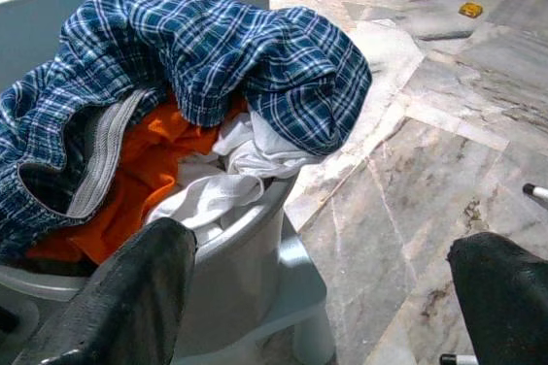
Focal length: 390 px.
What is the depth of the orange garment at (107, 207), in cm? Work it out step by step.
True span ~ 15.0 cm
Edges: (60, 260), (186, 121)
Span in the image = sqrt((186 - 60)**2 + (260 - 121)**2) = 188 px
Depth = focal length * true span / span in the image = 390 * 15.0 / 188 = 31.1 cm
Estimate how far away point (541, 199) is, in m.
1.045
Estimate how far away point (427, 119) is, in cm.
122.0
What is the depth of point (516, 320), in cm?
7.4
